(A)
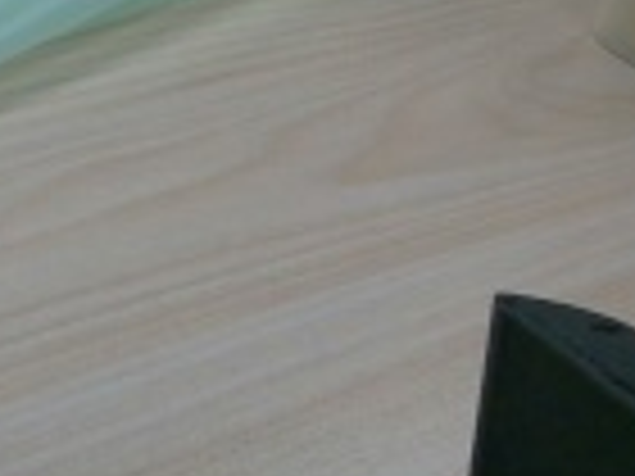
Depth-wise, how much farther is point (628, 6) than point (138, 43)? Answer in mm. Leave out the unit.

45

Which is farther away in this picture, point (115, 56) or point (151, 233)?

point (115, 56)

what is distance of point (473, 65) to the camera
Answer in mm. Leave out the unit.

315

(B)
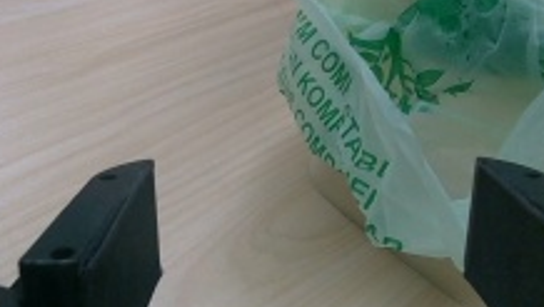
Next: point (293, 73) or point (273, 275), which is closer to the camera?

point (293, 73)

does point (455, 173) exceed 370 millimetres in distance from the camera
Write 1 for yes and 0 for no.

0

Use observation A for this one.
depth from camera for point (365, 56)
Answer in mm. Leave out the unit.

305

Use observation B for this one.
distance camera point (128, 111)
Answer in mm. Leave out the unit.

313

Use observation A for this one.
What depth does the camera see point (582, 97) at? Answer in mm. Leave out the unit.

313

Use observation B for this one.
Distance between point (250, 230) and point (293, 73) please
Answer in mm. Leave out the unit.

89

